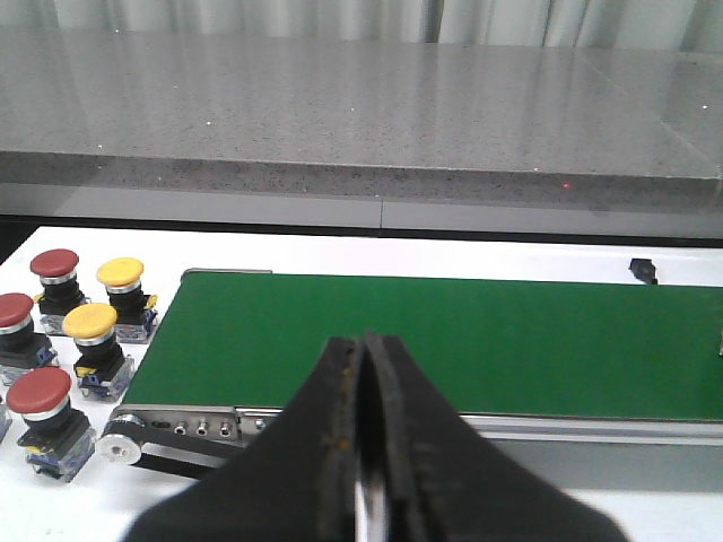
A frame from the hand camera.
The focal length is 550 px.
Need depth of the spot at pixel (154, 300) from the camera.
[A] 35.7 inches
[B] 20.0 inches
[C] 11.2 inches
[B]
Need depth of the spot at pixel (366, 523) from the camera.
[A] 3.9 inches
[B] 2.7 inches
[A]
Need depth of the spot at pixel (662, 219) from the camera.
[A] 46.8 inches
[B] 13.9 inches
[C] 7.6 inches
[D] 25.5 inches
[D]
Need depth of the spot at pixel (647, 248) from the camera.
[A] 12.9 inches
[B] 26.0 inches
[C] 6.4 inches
[B]
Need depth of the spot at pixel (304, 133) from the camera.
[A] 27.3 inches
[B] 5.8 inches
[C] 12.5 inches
[A]
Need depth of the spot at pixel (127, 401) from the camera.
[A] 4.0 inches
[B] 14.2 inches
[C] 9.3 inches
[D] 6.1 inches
[B]
